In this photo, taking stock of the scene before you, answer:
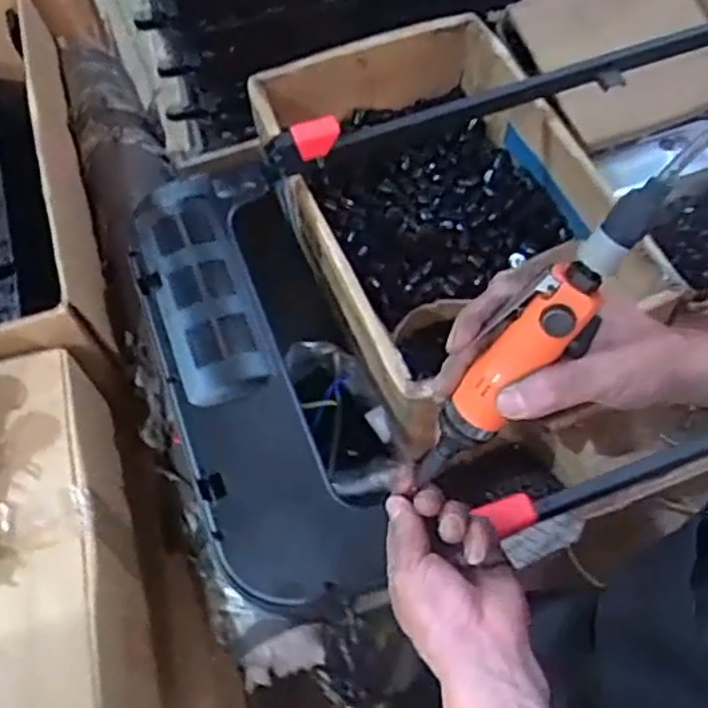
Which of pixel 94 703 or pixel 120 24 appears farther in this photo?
pixel 120 24

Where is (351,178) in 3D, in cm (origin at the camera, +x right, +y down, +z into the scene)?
(-0.3, -24.8, 105.7)

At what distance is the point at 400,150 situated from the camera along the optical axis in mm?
1085

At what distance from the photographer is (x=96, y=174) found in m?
0.933

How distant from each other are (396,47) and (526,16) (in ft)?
0.679

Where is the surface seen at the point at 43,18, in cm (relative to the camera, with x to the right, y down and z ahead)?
(-42.6, -46.1, 102.8)

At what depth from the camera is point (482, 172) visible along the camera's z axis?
3.499 feet

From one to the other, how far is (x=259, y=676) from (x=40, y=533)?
227 millimetres

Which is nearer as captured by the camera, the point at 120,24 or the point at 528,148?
the point at 528,148

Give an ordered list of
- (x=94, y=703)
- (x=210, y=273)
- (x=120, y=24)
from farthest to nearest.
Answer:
(x=120, y=24) → (x=210, y=273) → (x=94, y=703)

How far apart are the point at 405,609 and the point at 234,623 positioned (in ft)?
0.726

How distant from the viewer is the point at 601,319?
18.10 inches

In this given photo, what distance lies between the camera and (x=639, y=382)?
0.454 metres

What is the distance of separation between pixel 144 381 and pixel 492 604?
42.4cm

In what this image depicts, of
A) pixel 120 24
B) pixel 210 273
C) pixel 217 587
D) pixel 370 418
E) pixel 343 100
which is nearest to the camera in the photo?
pixel 217 587

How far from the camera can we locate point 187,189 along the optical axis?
0.821 meters

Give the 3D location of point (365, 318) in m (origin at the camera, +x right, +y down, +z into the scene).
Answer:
(0.012, -0.039, 0.823)

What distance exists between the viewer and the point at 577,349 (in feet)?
1.497

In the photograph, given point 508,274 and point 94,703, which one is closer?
point 94,703

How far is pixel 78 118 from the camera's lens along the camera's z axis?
3.171 ft

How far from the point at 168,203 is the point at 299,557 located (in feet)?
1.359

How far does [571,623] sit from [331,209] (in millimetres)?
608

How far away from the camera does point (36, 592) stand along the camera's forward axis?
2.008ft
